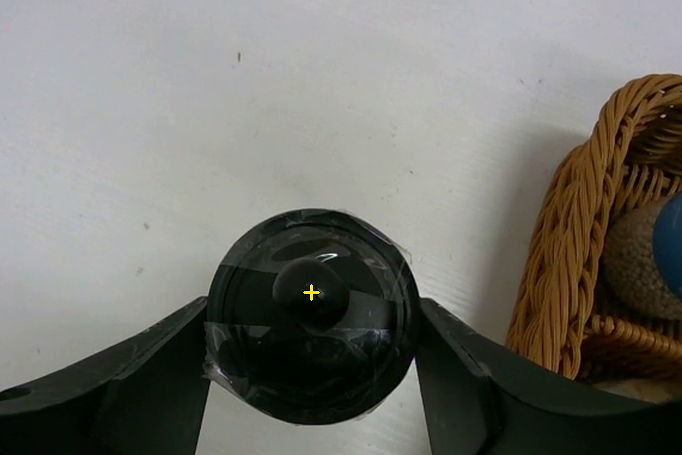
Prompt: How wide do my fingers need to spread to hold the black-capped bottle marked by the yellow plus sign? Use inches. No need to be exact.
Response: Approx. 2 inches.

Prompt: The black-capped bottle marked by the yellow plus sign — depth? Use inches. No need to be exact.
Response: Approx. 4 inches.

